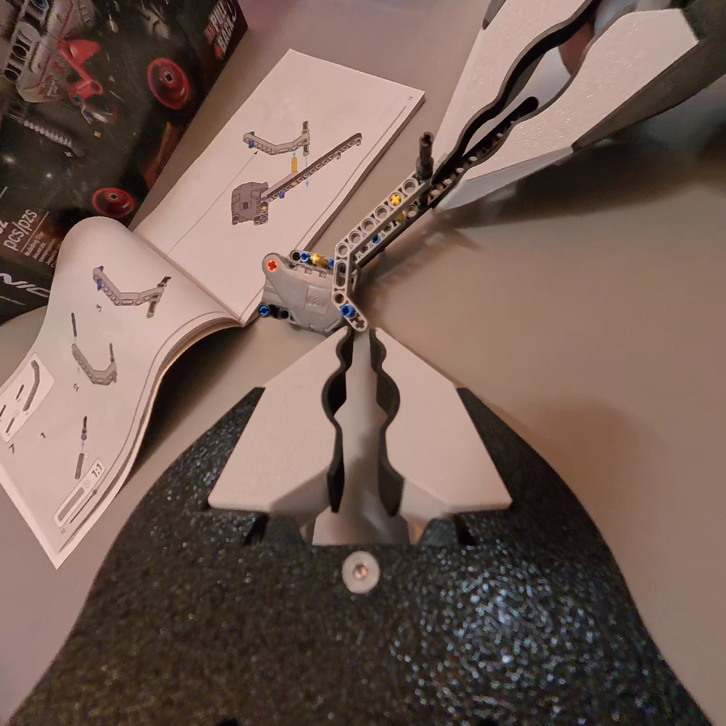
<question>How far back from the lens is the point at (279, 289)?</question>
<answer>0.158 meters</answer>
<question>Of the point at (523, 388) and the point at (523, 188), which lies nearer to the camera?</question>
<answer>the point at (523, 388)</answer>
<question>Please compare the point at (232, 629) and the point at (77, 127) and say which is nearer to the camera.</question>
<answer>the point at (232, 629)</answer>
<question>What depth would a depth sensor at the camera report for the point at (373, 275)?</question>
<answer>0.186 meters</answer>
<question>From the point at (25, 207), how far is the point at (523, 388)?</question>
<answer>0.302 meters</answer>
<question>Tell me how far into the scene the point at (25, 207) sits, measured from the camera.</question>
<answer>0.180 meters</answer>
